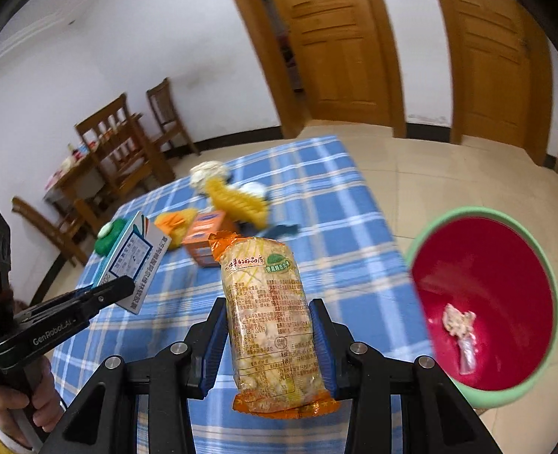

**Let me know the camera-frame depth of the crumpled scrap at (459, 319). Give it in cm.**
About 31.1 centimetres.

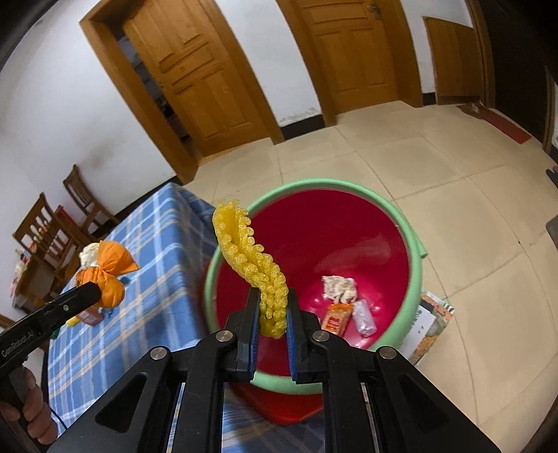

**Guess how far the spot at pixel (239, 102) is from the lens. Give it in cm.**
About 153.1 centimetres.

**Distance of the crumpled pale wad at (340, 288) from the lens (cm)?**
About 39.2 centimetres.

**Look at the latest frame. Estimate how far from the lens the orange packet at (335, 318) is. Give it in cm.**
About 37.0 centimetres.

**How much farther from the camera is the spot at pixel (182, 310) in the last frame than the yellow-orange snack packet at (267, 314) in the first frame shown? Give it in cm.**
9.2 centimetres.

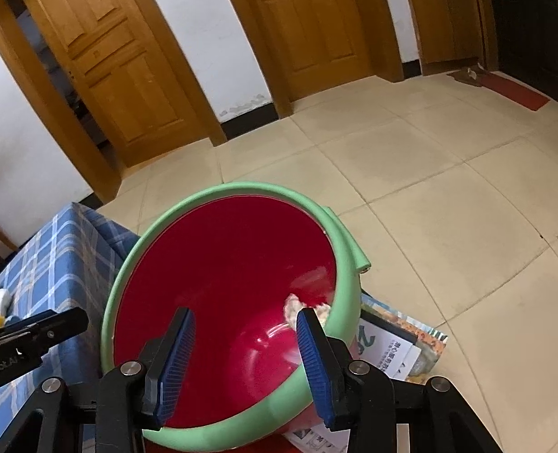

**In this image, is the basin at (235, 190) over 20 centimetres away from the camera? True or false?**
True.

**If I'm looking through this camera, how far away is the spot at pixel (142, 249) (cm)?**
About 27.9 centimetres.

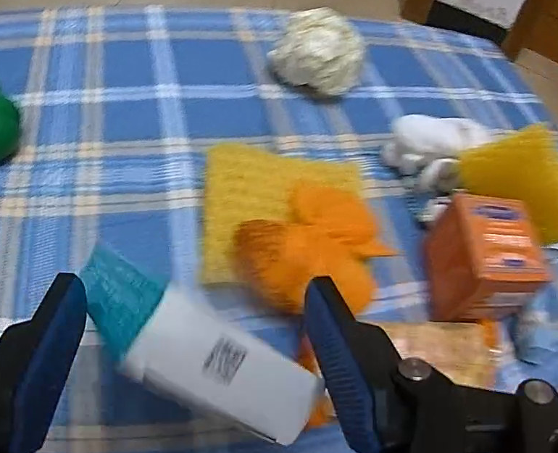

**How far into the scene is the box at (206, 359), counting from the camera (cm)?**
About 10.3 centimetres.

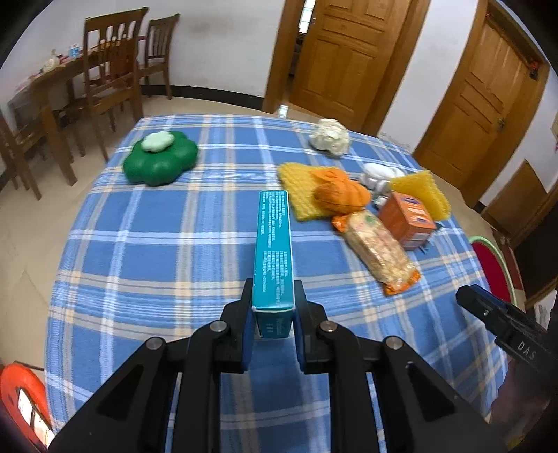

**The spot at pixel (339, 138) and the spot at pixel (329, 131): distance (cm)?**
About 1.8 centimetres.

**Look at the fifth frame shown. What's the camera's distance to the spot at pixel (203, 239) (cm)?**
About 18.3 centimetres.

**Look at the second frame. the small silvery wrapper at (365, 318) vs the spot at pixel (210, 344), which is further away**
The small silvery wrapper at (365, 318).

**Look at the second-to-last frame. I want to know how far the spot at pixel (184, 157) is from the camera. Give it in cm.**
About 23.7 centimetres.

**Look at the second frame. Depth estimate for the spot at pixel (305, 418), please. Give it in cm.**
About 17.1 centimetres.

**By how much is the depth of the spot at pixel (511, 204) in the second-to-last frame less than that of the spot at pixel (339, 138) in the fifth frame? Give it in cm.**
7.3 centimetres.

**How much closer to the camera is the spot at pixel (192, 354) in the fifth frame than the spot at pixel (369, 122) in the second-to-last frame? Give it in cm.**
22.7 centimetres.

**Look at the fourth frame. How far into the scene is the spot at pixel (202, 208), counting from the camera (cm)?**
About 22.0 centimetres.

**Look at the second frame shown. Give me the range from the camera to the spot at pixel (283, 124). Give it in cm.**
About 150.9 centimetres.

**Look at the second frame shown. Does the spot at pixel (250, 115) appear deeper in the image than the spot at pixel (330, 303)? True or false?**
True.

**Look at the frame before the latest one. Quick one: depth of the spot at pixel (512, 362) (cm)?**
About 20.7 centimetres.

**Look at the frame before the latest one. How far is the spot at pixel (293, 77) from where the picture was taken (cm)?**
About 27.8 centimetres.

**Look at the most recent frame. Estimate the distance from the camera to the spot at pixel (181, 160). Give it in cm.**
About 21.5 centimetres.

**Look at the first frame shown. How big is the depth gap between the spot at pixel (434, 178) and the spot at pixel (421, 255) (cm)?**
About 80.9 centimetres.

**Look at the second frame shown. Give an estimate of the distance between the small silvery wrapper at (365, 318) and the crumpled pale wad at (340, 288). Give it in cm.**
About 7.7 centimetres.

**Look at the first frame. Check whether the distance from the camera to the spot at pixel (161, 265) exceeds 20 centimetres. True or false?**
True.

